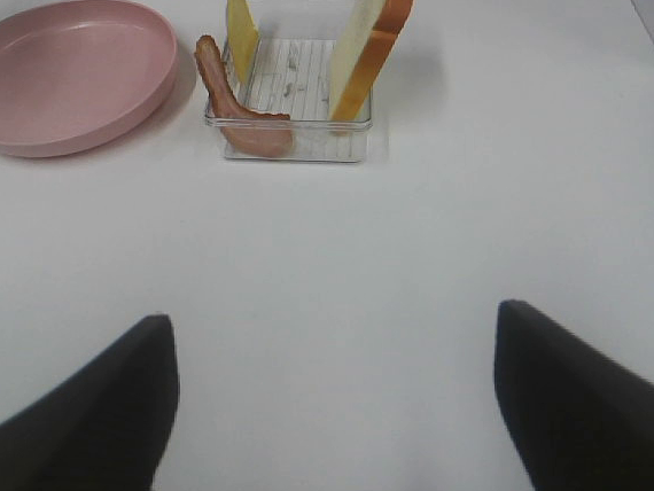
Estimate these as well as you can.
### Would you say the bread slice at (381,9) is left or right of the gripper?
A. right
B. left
A

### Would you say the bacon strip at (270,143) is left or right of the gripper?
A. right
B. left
B

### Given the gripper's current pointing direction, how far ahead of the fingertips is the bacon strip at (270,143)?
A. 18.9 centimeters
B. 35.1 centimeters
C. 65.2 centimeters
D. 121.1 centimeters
B

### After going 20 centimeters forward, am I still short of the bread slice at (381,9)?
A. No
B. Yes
B

